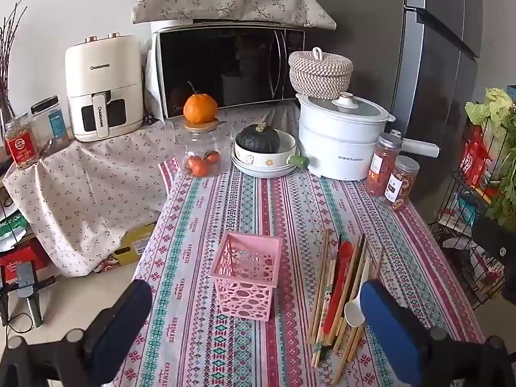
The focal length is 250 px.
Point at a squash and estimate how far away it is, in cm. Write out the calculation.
Position in the image: (258, 137)
Endpoints: (239, 133), (279, 140)
Size in the image = sqrt((279 - 239)^2 + (140 - 133)^2) = 41 px
Real size: about 9.9 cm
Depth = focal length * real size / size in the image = 250 * 9.9 / 41 = 60.4 cm
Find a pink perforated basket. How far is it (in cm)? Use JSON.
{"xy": [246, 289], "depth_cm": 28.0}
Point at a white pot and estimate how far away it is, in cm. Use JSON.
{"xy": [338, 131], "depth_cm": 50.7}
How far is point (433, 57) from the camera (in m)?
0.512
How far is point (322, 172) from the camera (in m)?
0.593
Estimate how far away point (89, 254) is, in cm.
62.0
